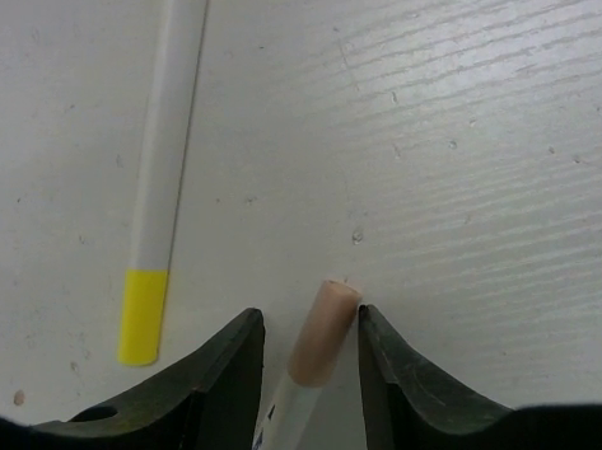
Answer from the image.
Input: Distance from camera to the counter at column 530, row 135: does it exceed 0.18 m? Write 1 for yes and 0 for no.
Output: 0
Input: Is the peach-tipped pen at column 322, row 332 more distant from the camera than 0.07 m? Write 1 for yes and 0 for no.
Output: 1
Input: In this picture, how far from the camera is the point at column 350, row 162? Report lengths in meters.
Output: ~0.148 m
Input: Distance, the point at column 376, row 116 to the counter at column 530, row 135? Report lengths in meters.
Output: ~0.043 m
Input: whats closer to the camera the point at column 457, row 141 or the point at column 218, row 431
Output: the point at column 218, row 431
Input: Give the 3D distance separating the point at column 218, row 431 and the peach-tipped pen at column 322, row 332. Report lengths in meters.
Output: ~0.068 m
